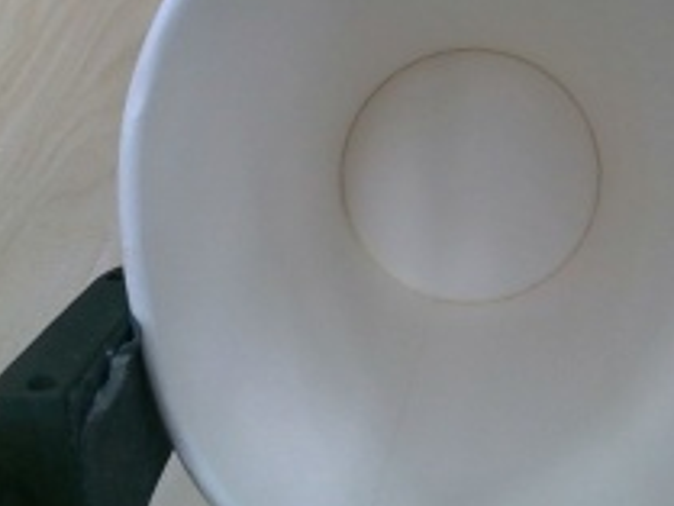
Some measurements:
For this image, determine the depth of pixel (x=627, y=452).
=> 82 mm
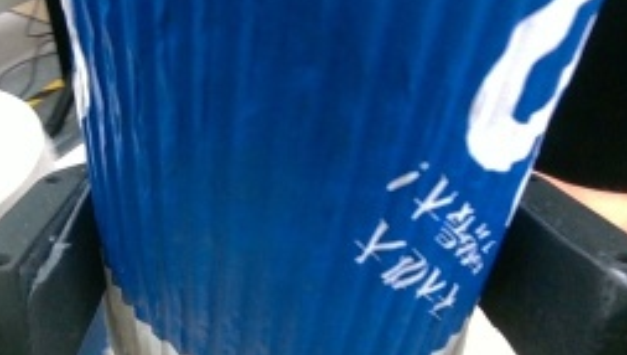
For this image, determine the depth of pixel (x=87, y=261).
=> 79 mm
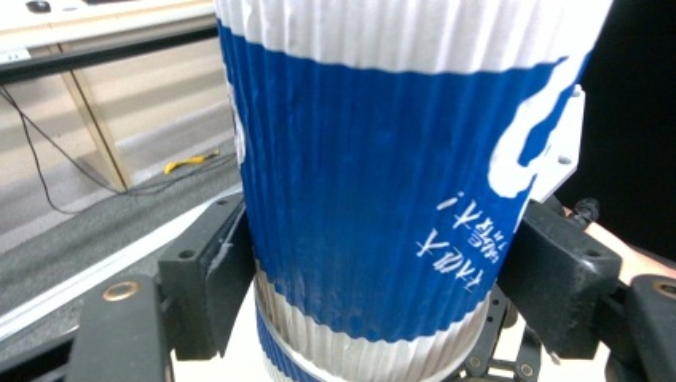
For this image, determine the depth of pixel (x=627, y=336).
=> 61 mm
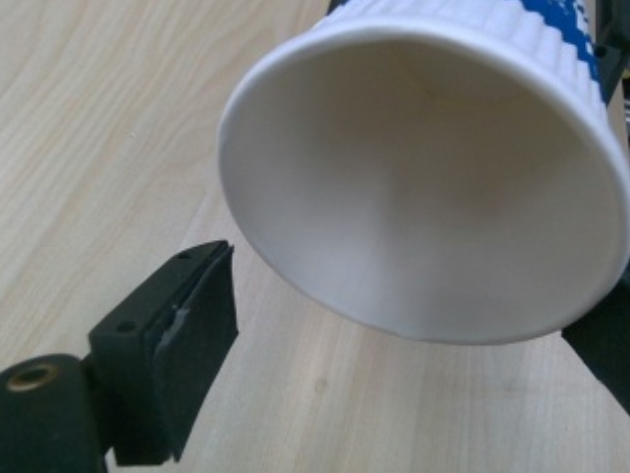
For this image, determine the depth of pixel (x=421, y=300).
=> 89 mm
